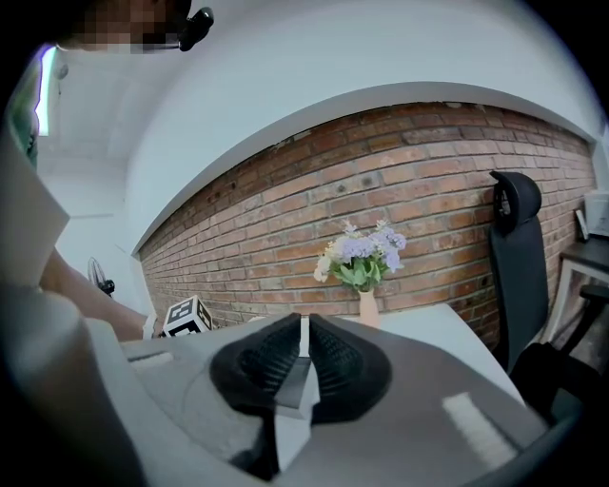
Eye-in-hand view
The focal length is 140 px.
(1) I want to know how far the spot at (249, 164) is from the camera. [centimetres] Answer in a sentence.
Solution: Along the camera's viewing axis, the spot at (249, 164) is 55.9 cm out.
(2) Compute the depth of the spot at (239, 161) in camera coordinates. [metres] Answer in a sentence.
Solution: From where the picture was taken, the spot at (239, 161) is about 0.507 m away.
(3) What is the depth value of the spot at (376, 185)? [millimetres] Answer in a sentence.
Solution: In camera coordinates, the spot at (376, 185) has a depth of 409 mm.
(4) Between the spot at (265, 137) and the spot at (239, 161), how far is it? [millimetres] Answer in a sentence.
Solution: The distance from the spot at (239, 161) to the spot at (265, 137) is 166 mm.
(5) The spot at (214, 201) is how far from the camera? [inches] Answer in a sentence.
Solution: The camera sees the spot at (214, 201) at a depth of 26.0 in.
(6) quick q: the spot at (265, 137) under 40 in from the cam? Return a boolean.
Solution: true
